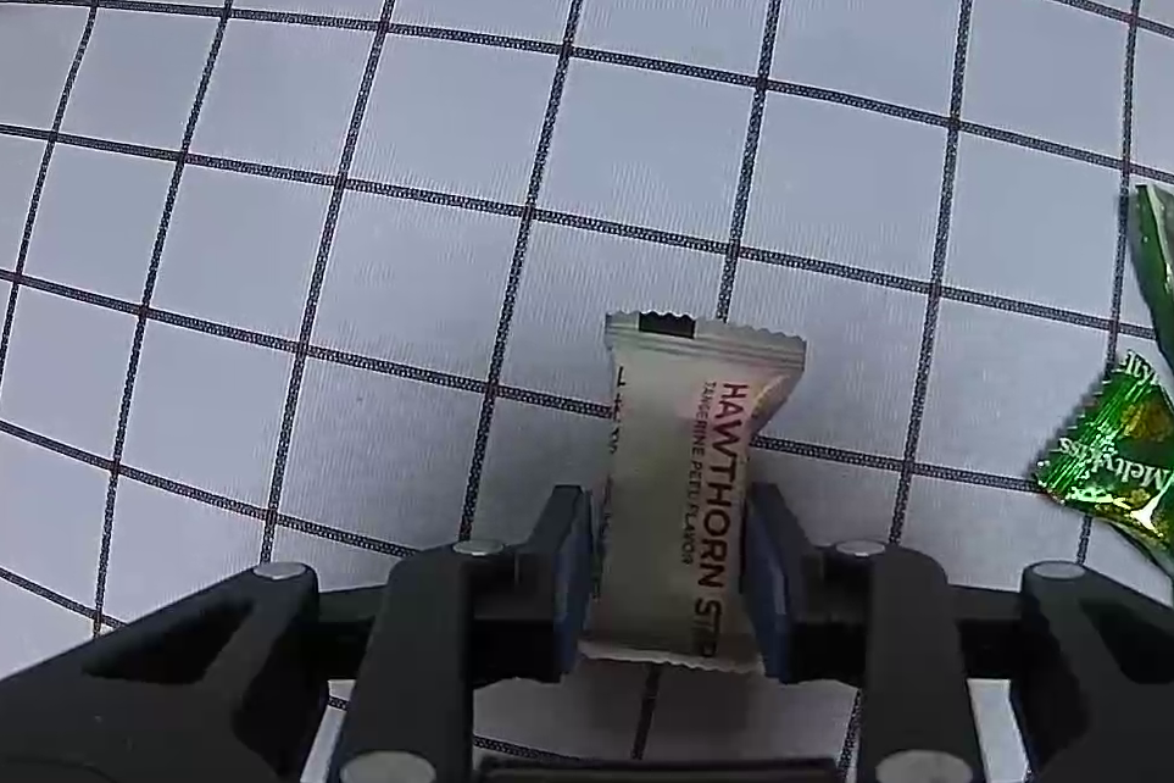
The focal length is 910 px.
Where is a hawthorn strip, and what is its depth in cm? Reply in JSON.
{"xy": [694, 476], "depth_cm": 14.6}
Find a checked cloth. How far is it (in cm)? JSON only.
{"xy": [284, 49], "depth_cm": 18.8}
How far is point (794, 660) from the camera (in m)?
0.099
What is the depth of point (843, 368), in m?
0.176
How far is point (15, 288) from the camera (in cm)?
18.1
